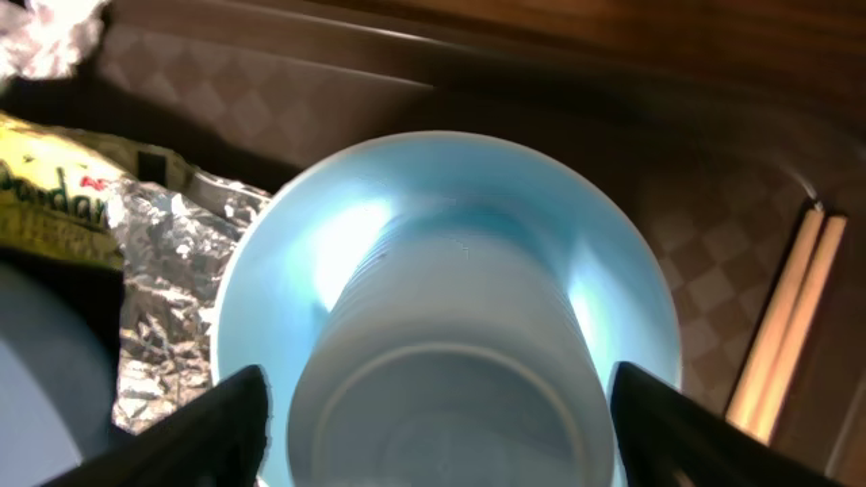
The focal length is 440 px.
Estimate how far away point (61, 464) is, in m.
0.12
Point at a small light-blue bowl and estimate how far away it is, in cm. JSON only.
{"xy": [403, 171], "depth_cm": 10.9}
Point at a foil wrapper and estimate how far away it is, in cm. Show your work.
Location: (176, 230)
Endpoints: (118, 425), (197, 170)
Apparent size = √((197 − 118)² + (425 − 170)²) = 267 px
Real size ≈ 8.5 cm
Depth = focal length × real size ÷ apparent size = 440 × 8.5 ÷ 267 = 14.0 cm
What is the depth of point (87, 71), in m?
0.16
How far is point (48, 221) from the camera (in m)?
0.15
